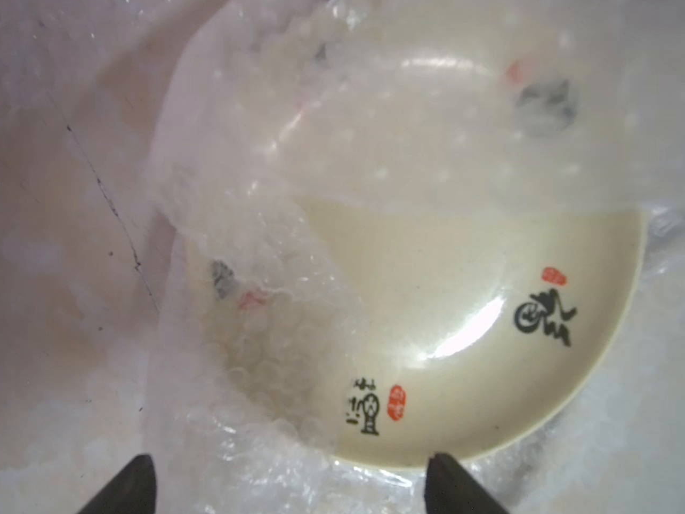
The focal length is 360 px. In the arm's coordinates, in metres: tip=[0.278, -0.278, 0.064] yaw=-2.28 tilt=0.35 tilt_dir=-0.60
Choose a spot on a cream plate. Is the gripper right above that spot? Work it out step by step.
Cream plate: pixel (495, 301)
Going straight down, the gripper lands at: (295, 388)
Error right in the image ≈ 0.077 m
Error up in the image ≈ 0.035 m
Image right, in the arm's axes = (cos(yaw), sin(yaw)) = (cos(-2.28), sin(-2.28)) = (-0.651, -0.759)
Image up, in the arm's axes = (-sin(yaw), cos(yaw)) = (0.759, -0.651)
Move = error right × image right + error up × image up = 0.077 × (-0.651, -0.759) + 0.035 × (0.759, -0.651) = (-0.024, -0.081) m
New position = tip + move = (0.278, -0.278) + (-0.024, -0.081) = (0.254, -0.359) m
Distance to move = √((-0.024)² + (-0.081)²) = 0.084 m
Lined up (within 0.02 m)? 0.084 ≥ 0.02, so no
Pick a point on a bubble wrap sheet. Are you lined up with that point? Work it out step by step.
Bubble wrap sheet: pixel (652, 483)
Going straight down, the gripper lands at: (295, 388)
Error right in the image ≈ 0.147 m
Error up in the image ≈ -0.038 m
Image right, in the arm's axes = (cos(yaw), sin(yaw)) = (cos(-2.28), sin(-2.28)) = (-0.651, -0.759)
Image up, in the arm's axes = (-sin(yaw), cos(yaw)) = (0.759, -0.651)
Move = error right × image right + error up × image up = 0.147 × (-0.651, -0.759) + (-0.038) × (0.759, -0.651) = (-0.125, -0.087) m
New position = tip + move = (0.278, -0.278) + (-0.125, -0.087) = (0.153, -0.365) m
Distance to move = √((-0.125)² + (-0.087)²) = 0.152 m
Lined up (within 0.02 m)? 0.152 ≥ 0.02, so no
